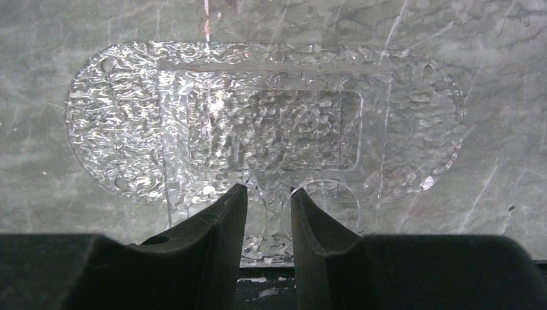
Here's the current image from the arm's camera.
1. Need depth of the surface at (x=122, y=208) from the camera. Don't use digits.
Two hundred fifteen millimetres
2. need distance the surface at (x=17, y=140) to the surface at (x=238, y=21)
Don't use digits.
One hundred eighty-two millimetres
3. Depth of the surface at (x=238, y=21) from the viewer? Don't use digits.
One hundred ninety-four millimetres
4. How far do you reckon the surface at (x=44, y=192) is from the surface at (x=122, y=208)? Don't use digits.
Fifty-eight millimetres
5. Please report the distance between the lens and the surface at (x=17, y=140). Don't use digits.
Two hundred one millimetres
6. How far does the surface at (x=208, y=116) sit from the surface at (x=88, y=81)? Don't use digits.
Eighty-seven millimetres
7. What's the depth to the surface at (x=88, y=81)? Don't use digits.
One hundred ninety-six millimetres
